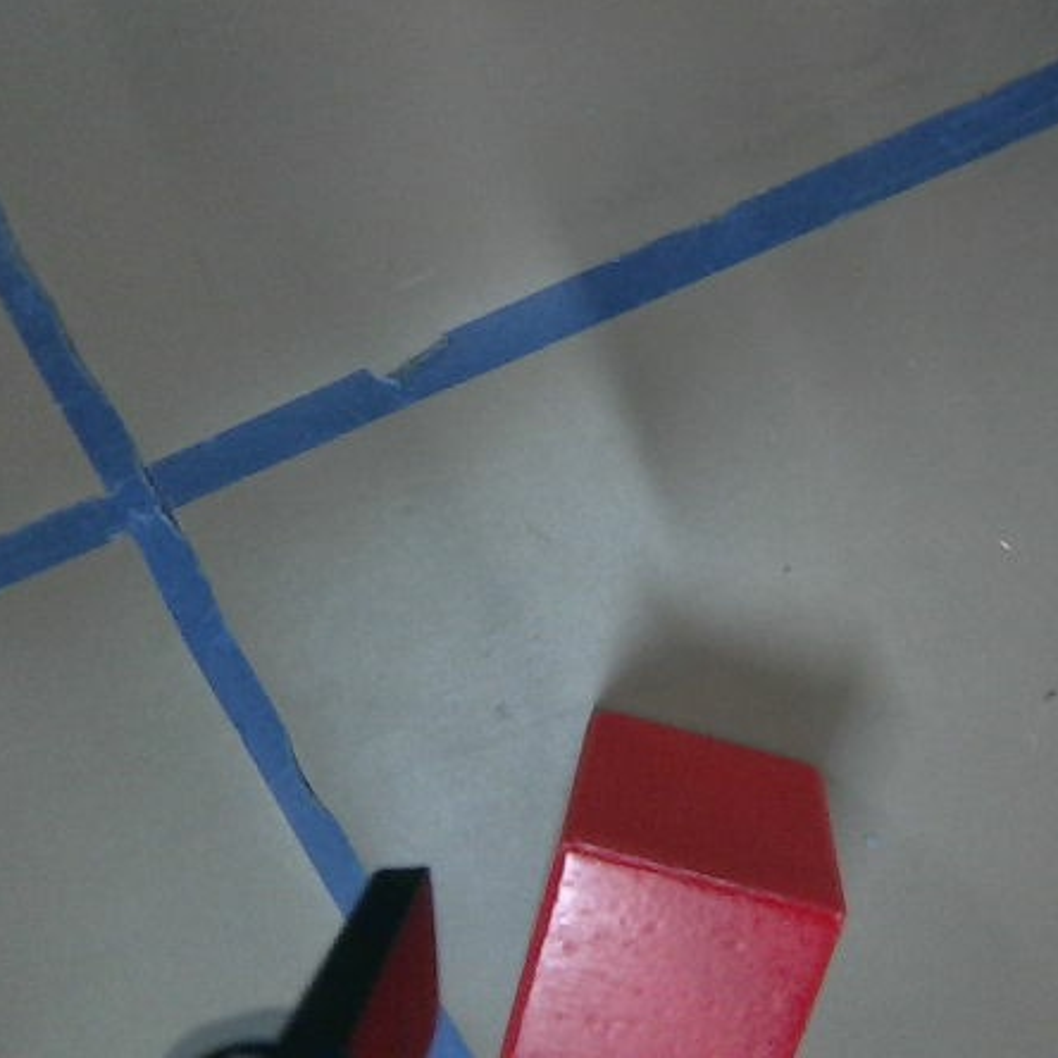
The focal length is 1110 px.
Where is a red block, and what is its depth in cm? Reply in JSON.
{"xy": [694, 909], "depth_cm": 18.6}
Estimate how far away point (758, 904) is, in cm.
18.5
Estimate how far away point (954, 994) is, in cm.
24.4
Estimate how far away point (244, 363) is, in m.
0.213
